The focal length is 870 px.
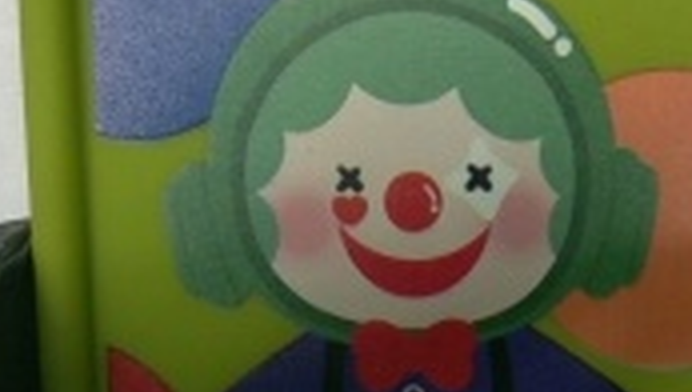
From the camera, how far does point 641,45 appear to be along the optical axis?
0.080 meters

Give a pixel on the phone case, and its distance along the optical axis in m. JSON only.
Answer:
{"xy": [401, 206], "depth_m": 0.080}

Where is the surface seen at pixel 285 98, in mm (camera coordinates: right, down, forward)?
(-6, -9, 79)

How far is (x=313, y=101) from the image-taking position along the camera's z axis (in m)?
0.079

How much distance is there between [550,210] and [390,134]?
1.6 cm

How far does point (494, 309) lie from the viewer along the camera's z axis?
3.21 inches

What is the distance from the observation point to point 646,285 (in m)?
0.082

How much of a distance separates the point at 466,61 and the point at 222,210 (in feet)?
0.086

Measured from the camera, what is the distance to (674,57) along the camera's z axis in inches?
3.16

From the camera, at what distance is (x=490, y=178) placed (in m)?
0.080

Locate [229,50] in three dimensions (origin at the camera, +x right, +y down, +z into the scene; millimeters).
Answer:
(-11, -13, 79)

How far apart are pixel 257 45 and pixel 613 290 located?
0.131ft

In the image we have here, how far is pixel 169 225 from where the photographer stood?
8.1 cm

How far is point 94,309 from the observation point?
8.1 centimetres
